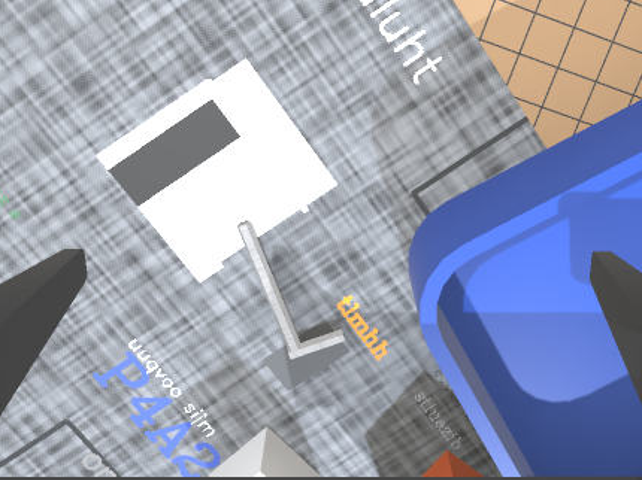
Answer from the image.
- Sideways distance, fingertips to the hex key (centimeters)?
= 3 to the left
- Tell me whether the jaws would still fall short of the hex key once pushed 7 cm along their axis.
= Yes.
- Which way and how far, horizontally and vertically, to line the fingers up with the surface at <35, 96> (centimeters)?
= 10 to the left, 1 up
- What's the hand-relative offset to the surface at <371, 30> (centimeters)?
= 0 to the right, 3 up, 11 forward
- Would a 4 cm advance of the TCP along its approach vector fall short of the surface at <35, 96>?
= Yes.
